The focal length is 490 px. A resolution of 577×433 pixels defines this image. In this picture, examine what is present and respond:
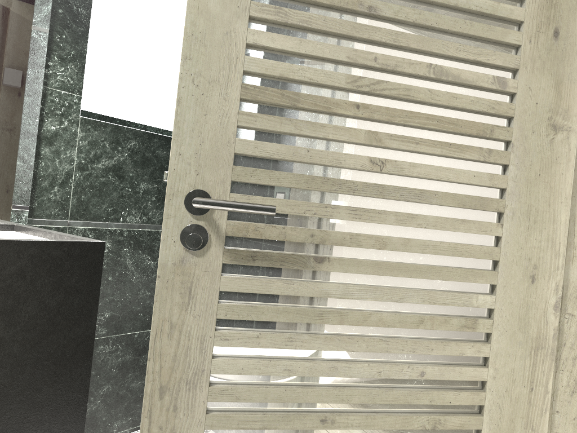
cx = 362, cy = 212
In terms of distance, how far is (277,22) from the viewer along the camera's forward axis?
1.20 m

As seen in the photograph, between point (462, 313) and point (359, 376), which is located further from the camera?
point (462, 313)

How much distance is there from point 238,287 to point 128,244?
1.52 metres

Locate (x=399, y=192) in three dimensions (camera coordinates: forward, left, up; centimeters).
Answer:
(127, -9, 5)

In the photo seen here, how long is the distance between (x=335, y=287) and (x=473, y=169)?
49 centimetres

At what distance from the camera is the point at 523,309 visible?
136 centimetres

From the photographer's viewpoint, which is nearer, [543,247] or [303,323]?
[303,323]

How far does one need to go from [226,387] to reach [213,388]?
1.2 inches

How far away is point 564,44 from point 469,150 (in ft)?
1.37

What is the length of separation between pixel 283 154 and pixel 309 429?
692 millimetres

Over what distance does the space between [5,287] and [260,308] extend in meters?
0.85

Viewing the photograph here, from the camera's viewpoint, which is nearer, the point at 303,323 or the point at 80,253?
the point at 303,323

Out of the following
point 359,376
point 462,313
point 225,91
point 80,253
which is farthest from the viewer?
point 80,253

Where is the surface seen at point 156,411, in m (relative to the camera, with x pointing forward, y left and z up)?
(1.13, 0.47, -0.46)

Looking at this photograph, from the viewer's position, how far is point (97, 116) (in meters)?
2.44

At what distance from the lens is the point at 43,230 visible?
6.07 feet

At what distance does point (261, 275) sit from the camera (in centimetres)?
121

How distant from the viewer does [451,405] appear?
1333 mm

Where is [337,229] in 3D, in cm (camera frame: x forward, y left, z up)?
(125, 6, -4)

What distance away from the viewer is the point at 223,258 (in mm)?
1164

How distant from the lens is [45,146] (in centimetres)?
208

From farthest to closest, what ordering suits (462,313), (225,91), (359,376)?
(462,313) > (359,376) > (225,91)

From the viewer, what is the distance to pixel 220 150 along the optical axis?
116cm
